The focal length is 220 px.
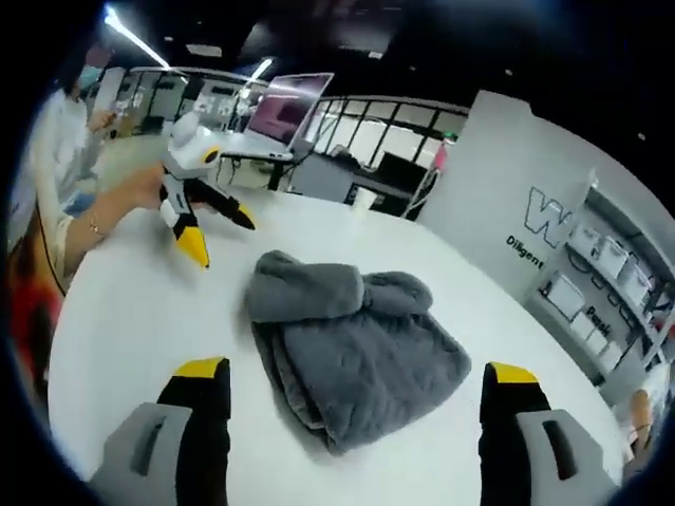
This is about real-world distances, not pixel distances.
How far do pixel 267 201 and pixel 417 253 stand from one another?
0.43 meters

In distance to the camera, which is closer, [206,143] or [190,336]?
[190,336]

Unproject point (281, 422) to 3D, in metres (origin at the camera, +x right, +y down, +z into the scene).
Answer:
(-0.049, 0.141, 0.145)

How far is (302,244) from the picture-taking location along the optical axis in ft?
1.19

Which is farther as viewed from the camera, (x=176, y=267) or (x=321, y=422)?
(x=176, y=267)

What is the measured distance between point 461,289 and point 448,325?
0.25 metres

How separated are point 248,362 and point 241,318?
49mm

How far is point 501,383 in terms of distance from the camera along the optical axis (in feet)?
0.22

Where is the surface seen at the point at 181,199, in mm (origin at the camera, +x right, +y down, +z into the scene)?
(-162, -57, 185)

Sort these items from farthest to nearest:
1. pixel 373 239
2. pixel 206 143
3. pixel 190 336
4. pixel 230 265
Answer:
pixel 373 239 > pixel 230 265 > pixel 206 143 > pixel 190 336

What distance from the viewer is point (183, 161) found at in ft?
0.61

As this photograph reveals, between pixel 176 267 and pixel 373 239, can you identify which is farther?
pixel 373 239

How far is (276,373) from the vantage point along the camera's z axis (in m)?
0.18

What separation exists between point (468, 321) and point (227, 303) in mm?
520

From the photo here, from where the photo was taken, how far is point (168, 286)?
0.18 metres

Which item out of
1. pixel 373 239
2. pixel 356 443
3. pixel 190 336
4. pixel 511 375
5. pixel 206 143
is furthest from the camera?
pixel 373 239

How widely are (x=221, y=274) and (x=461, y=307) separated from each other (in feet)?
1.77

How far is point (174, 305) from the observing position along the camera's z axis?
0.17m

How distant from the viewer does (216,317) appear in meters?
0.19

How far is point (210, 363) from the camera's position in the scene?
8.7 centimetres

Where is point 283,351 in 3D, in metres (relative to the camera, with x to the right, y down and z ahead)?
(-0.051, 0.092, 0.192)

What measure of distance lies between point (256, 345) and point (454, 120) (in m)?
4.54

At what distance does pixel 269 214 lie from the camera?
0.38 m
